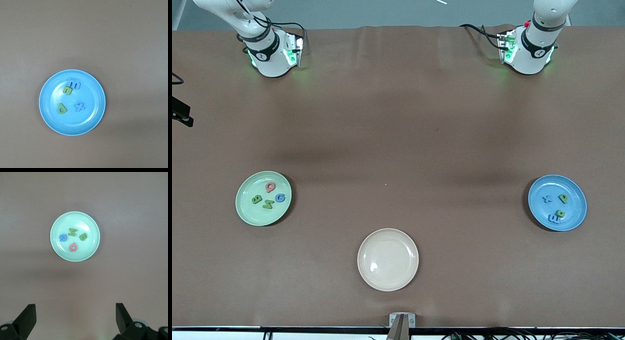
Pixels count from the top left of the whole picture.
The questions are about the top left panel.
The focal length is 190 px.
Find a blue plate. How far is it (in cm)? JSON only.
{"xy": [79, 125], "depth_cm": 58.9}
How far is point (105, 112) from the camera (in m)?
0.593
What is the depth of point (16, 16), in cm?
57.2
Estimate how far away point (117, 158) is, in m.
0.608
